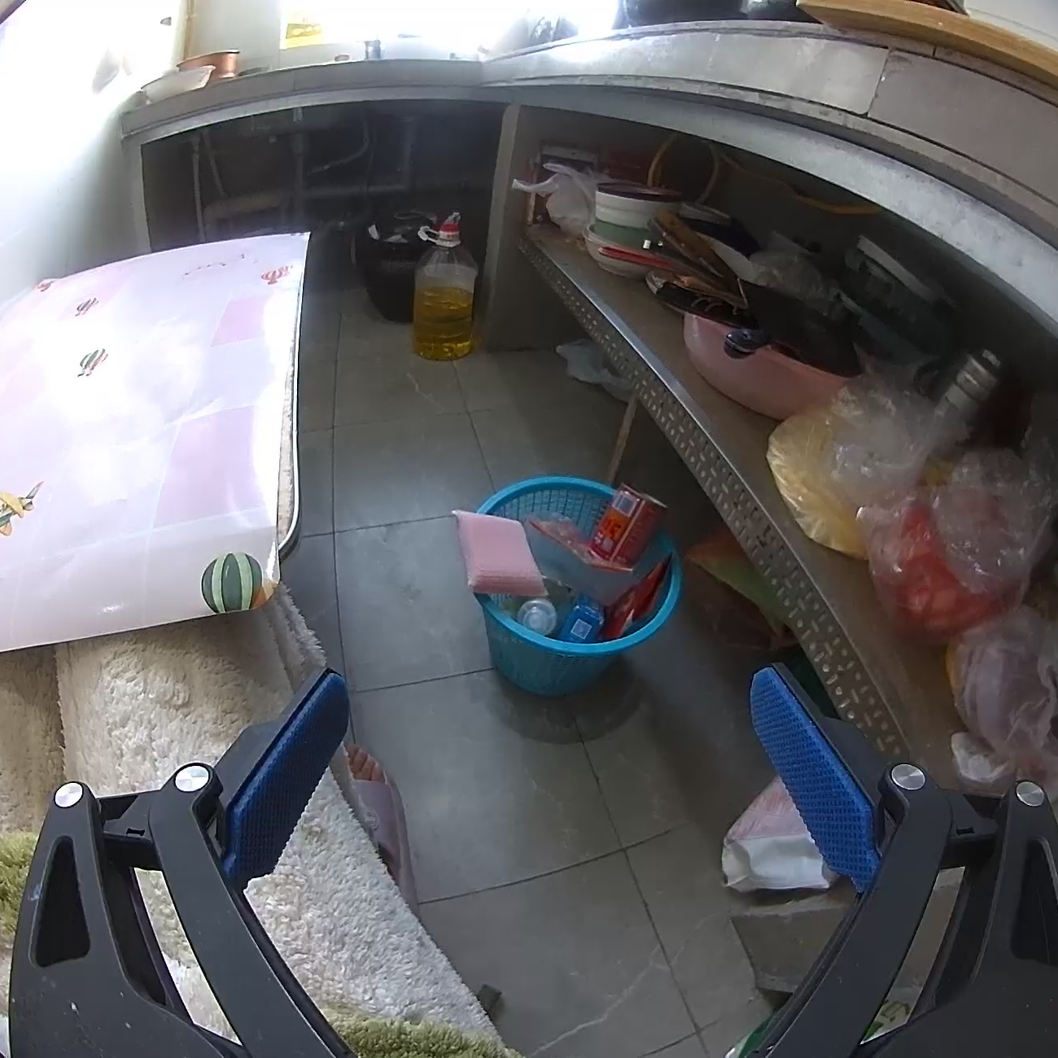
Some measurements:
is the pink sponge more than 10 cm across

No

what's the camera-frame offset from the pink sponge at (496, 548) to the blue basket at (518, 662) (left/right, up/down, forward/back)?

Right: 2.0 cm / down: 14.2 cm / forward: 6.2 cm

